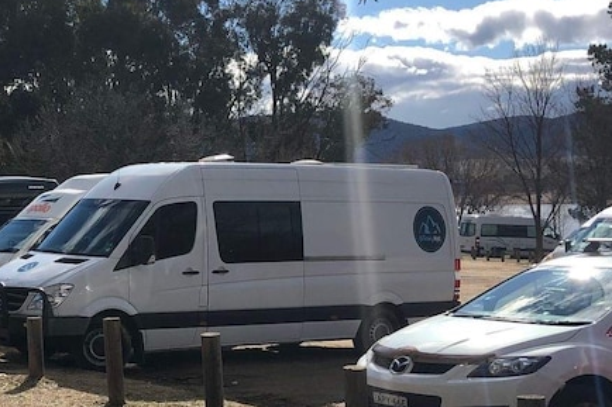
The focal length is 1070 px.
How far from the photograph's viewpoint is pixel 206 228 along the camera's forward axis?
41.3 ft

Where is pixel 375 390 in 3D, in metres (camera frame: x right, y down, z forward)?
(0.52, 1.41, 8.03)

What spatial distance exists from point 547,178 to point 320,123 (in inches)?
426

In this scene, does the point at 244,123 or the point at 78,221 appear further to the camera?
the point at 244,123

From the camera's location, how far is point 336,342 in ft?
53.6

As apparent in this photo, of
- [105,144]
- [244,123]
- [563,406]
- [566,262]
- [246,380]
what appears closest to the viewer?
[563,406]

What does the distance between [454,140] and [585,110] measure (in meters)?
26.9

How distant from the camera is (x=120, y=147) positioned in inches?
1521

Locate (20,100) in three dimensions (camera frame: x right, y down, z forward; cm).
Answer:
(-1292, -467, 4802)

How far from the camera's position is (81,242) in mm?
12466

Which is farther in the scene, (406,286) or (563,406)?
(406,286)

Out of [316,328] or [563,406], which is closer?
[563,406]

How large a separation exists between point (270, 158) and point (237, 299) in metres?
32.5

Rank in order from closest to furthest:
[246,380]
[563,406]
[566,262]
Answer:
[563,406]
[566,262]
[246,380]

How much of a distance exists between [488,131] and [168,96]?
48.4 ft

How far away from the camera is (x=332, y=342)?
54.0 ft

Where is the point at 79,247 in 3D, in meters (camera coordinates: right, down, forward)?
(-2.66, 0.51, 12.42)

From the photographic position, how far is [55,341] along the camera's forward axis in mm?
11681

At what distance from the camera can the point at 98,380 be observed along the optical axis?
36.1 ft

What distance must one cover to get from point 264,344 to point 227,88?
36.2 metres

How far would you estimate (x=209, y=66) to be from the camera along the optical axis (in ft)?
157

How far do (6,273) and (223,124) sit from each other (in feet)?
116

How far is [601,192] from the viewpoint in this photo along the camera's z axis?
150ft
